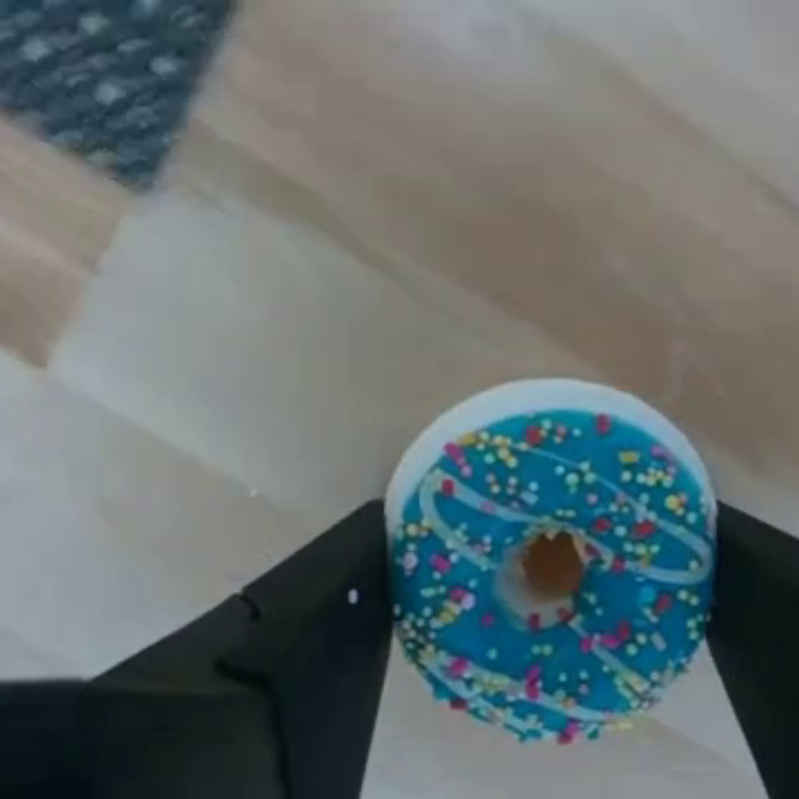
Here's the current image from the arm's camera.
Is the small teal donut's width under 7.8 centimeters?
1: Yes
2: No
1
What's the camera's distance to the small teal donut?
1: 9.3 centimeters
2: 5.7 centimeters
1
